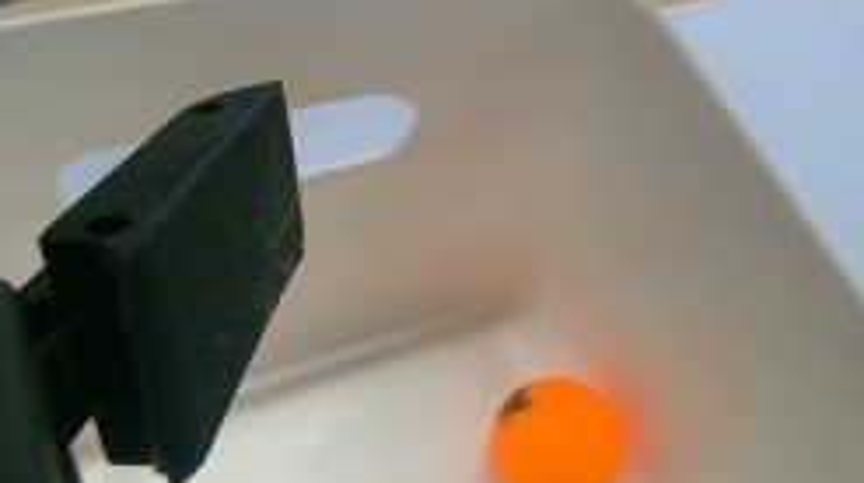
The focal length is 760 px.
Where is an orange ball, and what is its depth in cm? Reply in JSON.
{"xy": [557, 446], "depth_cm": 22.5}
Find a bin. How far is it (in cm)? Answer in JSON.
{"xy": [785, 299], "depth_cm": 14.3}
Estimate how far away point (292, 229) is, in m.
0.10
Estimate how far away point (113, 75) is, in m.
0.15
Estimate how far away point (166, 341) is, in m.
0.07
